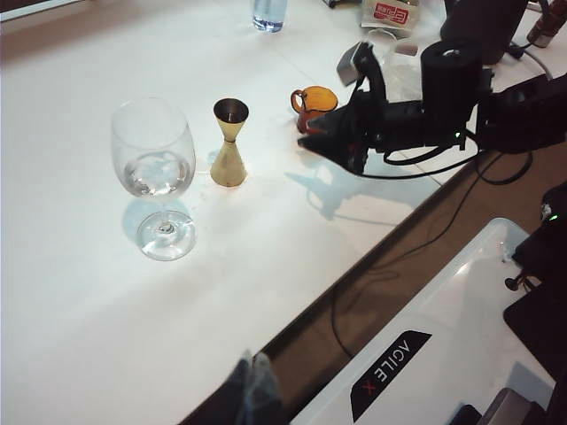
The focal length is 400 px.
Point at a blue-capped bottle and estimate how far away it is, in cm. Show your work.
Pixel: (268, 13)
Endpoints: (252, 16), (284, 16)
Size in the image = 284 − 252 = 32 px
Physical size ≈ 6.4 cm
Distance = focal length × physical size / size in the image = 400 × 6.4 / 32 = 80.0 cm
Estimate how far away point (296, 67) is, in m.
0.76
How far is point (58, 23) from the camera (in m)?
0.71
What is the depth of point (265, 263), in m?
0.53
